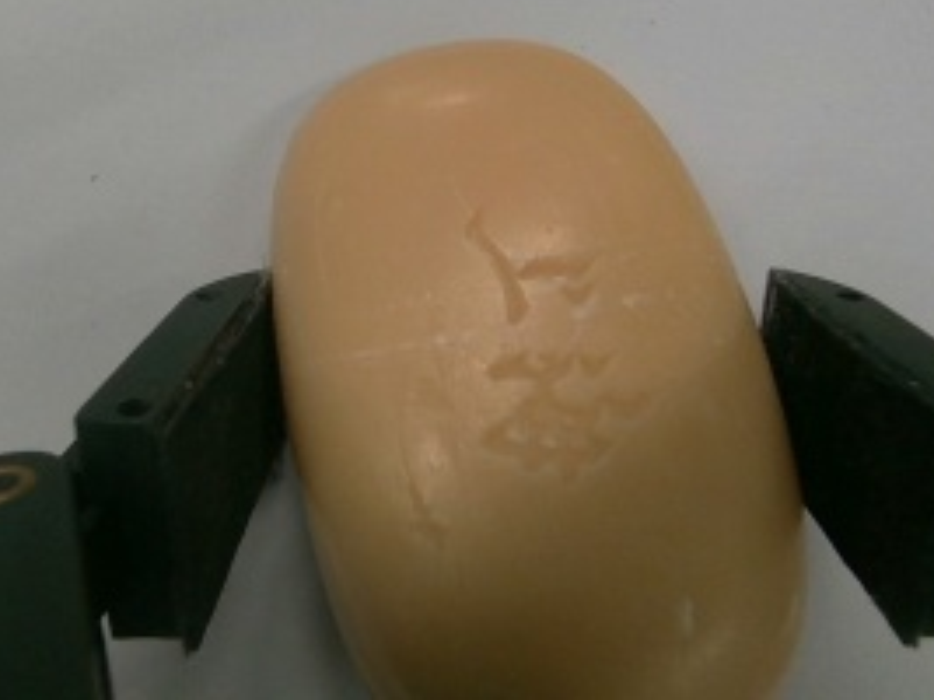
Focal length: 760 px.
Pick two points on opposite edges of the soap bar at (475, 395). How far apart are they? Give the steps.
Actual size ≈ 5.1 cm
Endpoints: (290, 432), (757, 339)
Apparent size = √((757 − 290)² + (432 − 339)²) = 476 px
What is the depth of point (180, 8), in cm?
12.6
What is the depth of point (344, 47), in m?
0.12
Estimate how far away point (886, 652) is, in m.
0.10
